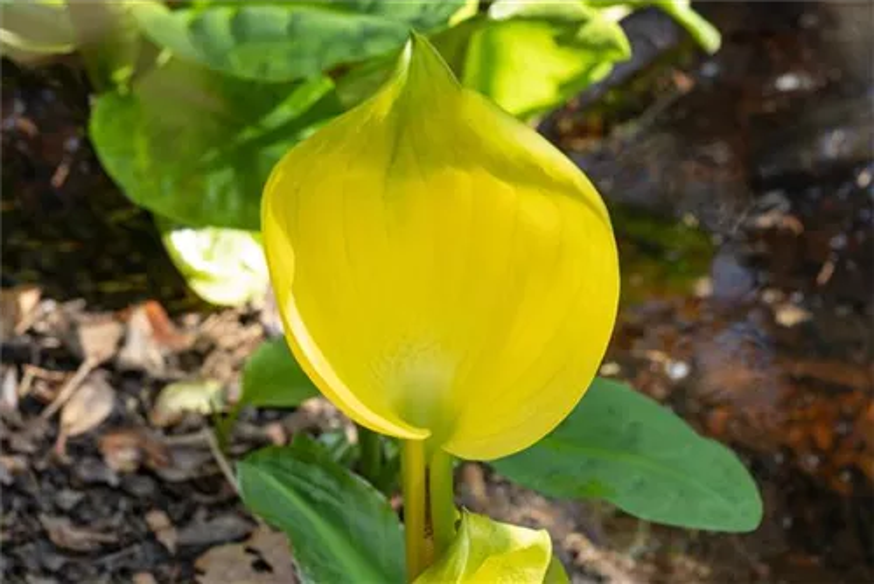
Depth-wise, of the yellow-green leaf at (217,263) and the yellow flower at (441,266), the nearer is the yellow flower.
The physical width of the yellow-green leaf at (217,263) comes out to 1.3 inches.
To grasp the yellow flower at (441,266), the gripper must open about 4.4 inches.
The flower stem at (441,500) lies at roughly 24.8 inches from the camera.
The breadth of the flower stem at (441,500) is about 0.3 inches.
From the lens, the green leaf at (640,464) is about 29.1 inches away.
